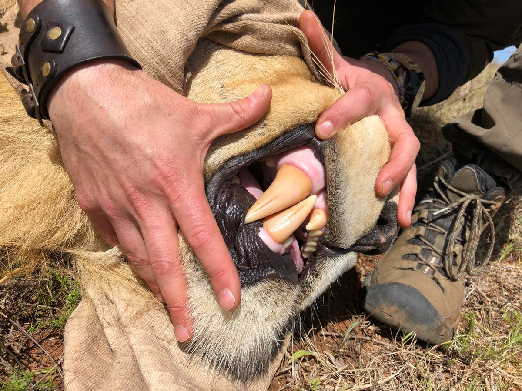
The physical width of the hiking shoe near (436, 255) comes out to 9.1 cm.
